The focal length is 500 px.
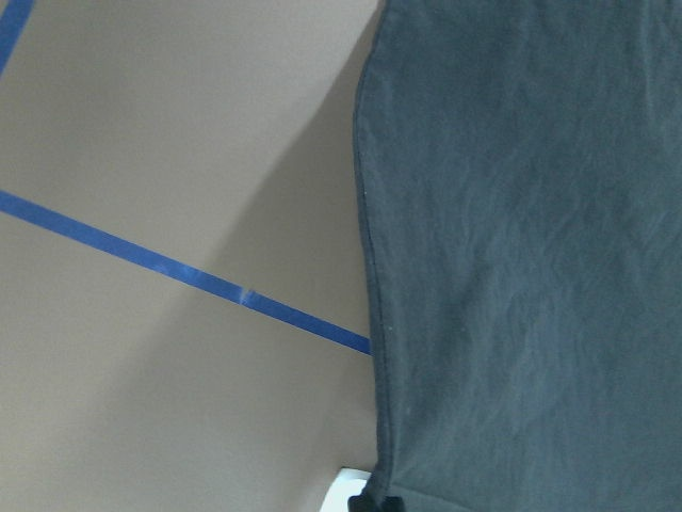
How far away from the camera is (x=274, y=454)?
1.008ft

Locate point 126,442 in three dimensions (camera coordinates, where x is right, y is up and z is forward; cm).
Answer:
(-12.3, -10.5, 28.3)

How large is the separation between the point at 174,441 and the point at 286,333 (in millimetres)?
90

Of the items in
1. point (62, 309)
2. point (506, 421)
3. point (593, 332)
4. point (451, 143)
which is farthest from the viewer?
point (593, 332)

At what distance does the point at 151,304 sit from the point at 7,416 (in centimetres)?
9.3

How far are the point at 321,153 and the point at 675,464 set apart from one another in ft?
1.07

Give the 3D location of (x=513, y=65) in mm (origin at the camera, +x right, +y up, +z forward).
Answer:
(103, 116, 299)

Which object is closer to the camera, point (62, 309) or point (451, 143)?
point (62, 309)

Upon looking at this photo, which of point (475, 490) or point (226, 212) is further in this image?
point (475, 490)

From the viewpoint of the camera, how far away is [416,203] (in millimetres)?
286

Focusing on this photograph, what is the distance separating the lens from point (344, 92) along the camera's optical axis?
11.31 inches

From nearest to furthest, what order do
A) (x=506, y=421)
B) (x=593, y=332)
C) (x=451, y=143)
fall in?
(x=451, y=143) → (x=506, y=421) → (x=593, y=332)

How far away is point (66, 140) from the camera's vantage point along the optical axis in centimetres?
25.1

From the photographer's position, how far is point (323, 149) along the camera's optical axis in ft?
0.95

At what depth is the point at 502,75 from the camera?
297 mm

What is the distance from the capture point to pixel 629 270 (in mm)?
340

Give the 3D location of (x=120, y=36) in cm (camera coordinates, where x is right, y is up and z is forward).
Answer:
(-11.1, 11.2, 24.9)

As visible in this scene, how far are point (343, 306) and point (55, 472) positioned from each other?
18.5cm

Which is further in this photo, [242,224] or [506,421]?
[506,421]

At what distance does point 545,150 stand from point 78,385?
309mm

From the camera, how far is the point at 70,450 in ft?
0.90

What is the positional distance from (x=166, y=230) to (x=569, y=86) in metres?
0.26

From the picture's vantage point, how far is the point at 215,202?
28.0 centimetres
